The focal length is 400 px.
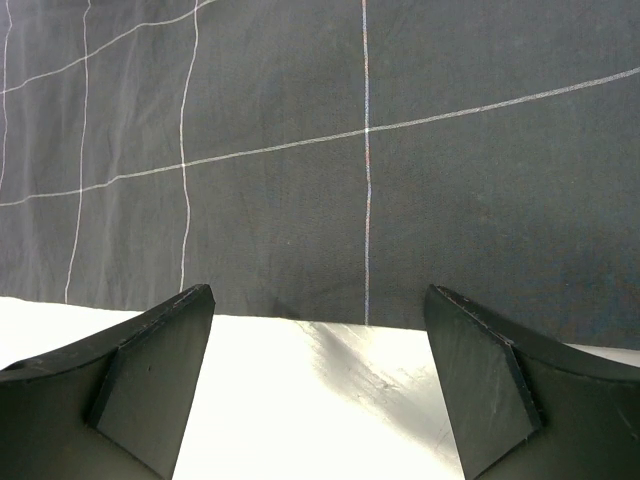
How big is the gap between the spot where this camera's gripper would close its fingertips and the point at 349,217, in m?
0.037

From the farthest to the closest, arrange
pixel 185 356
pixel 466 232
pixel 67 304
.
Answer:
pixel 67 304
pixel 466 232
pixel 185 356

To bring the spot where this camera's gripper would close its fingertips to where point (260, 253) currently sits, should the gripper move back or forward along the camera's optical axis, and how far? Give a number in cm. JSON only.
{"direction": "forward", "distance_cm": 3.6}

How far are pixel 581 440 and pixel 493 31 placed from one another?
0.140m

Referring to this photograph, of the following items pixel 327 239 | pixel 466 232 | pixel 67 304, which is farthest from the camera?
pixel 67 304

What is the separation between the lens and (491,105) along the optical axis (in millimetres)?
144

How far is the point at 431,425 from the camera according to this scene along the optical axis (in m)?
0.148

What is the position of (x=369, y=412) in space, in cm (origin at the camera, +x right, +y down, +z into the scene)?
(2.2, 7.1, 15.9)

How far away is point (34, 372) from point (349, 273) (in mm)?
118

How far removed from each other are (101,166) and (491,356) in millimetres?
240

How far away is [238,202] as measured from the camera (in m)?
0.192

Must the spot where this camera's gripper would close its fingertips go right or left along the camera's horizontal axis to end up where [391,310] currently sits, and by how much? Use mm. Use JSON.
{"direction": "right", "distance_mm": 30}

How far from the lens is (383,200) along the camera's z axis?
16.1 centimetres

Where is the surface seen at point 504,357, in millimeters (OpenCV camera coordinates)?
(40, 25, 83)

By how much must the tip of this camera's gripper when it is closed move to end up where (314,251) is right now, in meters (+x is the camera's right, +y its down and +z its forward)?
(-0.001, -0.015, 0.024)

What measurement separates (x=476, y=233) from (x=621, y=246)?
4.4cm

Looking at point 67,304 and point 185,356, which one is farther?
point 67,304

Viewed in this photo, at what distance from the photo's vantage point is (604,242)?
0.126 meters

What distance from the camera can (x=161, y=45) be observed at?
222mm

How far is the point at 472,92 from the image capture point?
0.483 ft

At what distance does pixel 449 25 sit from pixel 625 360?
13.3 cm

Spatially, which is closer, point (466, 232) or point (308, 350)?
point (466, 232)

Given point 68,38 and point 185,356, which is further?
point 68,38

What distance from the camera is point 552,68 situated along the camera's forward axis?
5.35 inches

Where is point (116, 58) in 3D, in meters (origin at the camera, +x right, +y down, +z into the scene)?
(-0.123, -0.111, 0.240)

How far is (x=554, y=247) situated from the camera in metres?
0.133

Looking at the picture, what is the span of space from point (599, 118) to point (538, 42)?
35 mm
